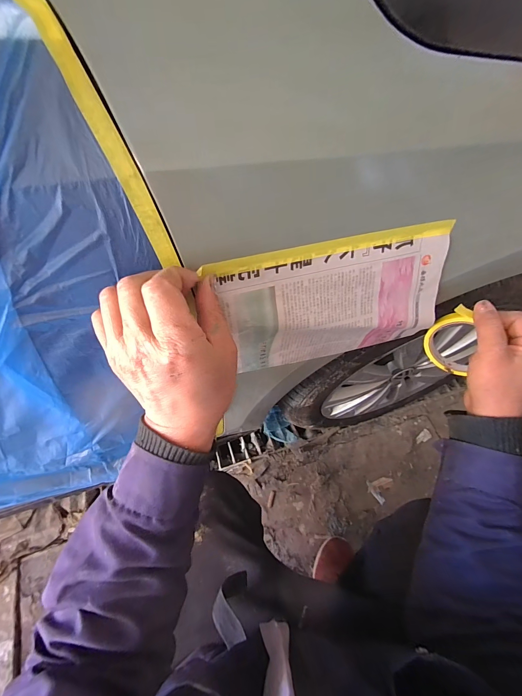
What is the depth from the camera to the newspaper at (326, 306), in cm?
35.4
